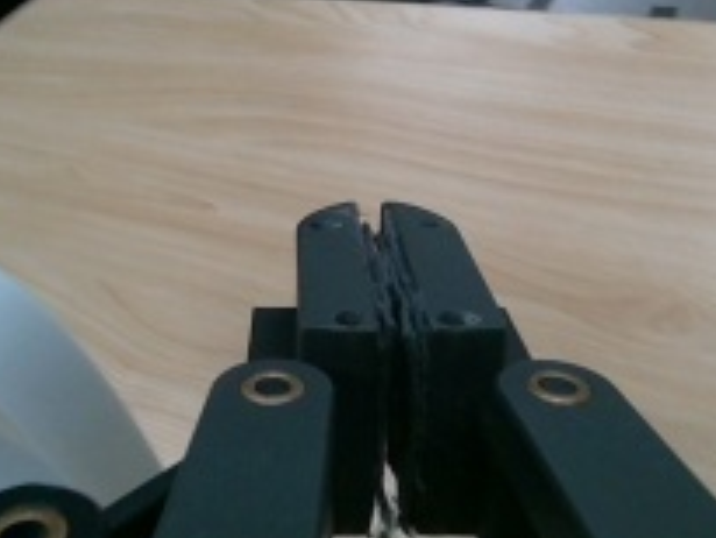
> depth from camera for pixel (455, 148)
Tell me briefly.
The camera is separated from pixel (455, 148) by 35.1 centimetres.
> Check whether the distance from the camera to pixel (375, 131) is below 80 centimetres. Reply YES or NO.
YES
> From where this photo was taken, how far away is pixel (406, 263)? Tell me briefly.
Measured from the camera, pixel (406, 263) is 9.3 centimetres away.
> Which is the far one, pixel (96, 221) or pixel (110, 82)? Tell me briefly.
Ranking pixel (96, 221) and pixel (110, 82) by depth, the farther comes out as pixel (110, 82).
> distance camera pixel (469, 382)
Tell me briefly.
The camera sees pixel (469, 382) at a depth of 8.0 centimetres.
